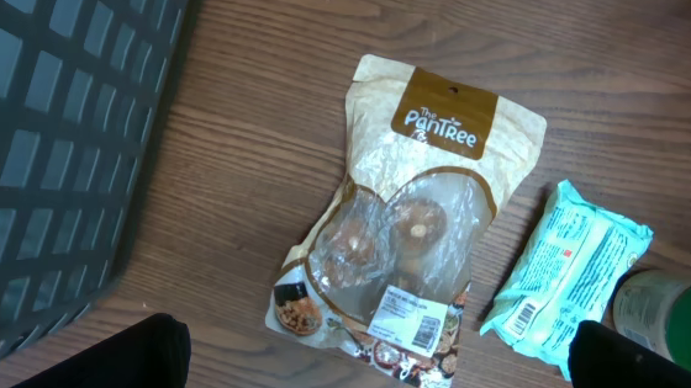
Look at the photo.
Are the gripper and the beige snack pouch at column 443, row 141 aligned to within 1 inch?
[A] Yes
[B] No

B

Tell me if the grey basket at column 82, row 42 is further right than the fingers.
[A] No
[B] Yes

A

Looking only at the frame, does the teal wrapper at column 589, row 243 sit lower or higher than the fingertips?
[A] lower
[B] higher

B

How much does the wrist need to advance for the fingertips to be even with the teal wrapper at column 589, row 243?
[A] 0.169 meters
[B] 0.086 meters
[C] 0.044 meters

A

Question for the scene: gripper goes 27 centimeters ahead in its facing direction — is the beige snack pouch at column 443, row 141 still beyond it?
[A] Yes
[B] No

B

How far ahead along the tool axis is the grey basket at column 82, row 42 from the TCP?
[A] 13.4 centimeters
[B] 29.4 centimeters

A

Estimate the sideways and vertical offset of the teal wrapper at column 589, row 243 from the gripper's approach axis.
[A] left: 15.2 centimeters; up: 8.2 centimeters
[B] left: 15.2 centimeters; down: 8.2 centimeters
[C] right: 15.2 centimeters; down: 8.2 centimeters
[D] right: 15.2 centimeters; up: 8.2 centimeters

C

